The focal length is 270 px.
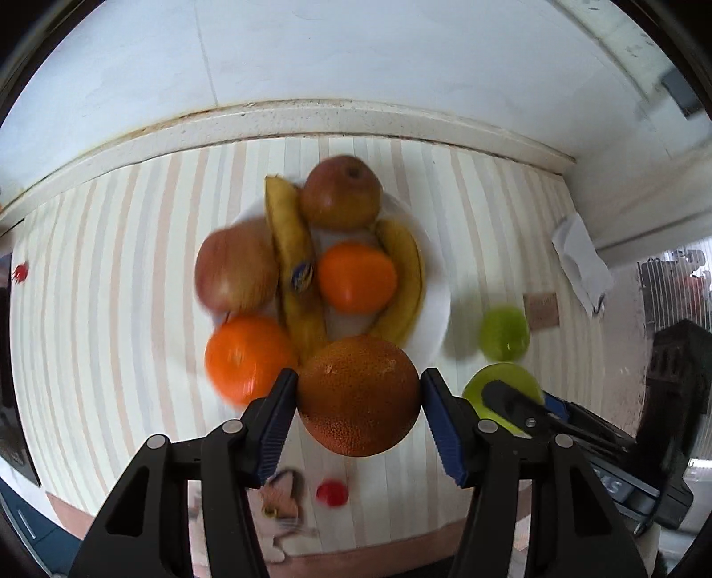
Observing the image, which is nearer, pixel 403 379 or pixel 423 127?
pixel 403 379

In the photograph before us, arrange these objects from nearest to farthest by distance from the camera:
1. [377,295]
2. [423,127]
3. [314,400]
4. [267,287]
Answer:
[314,400] < [267,287] < [377,295] < [423,127]

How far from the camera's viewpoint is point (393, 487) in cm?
23.2

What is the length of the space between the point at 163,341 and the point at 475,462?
264 millimetres

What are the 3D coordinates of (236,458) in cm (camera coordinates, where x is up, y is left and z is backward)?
(-4.5, 3.5, -6.3)

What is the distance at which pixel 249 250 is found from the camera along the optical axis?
0.533ft

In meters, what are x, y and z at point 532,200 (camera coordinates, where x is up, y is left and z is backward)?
(0.151, -0.261, -0.324)

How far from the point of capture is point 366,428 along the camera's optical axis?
9.5 centimetres

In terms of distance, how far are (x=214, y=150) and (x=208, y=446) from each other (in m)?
0.305

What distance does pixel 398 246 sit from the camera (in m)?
0.225

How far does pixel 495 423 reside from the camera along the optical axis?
0.242 ft

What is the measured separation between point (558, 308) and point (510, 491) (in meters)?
0.358

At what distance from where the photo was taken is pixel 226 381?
5.98 inches

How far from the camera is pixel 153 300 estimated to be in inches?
8.40

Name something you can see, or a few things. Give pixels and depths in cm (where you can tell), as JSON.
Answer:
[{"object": "small red fruit", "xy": [332, 492], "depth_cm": 20.4}, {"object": "white plate", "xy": [438, 307], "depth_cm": 23.7}, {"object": "desk", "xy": [111, 311]}]

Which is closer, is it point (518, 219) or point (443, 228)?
point (443, 228)

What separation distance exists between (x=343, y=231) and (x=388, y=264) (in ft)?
0.143

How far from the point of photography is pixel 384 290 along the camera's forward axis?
20.3cm
